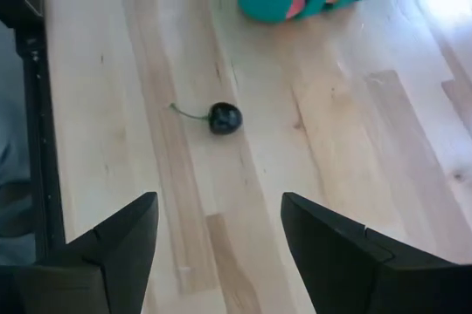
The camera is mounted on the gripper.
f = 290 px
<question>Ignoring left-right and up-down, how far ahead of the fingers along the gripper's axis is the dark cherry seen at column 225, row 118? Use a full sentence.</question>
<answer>Looking down the gripper's axis, the fingertips are behind the dark cherry seen at column 225, row 118 by 101 millimeters.</answer>
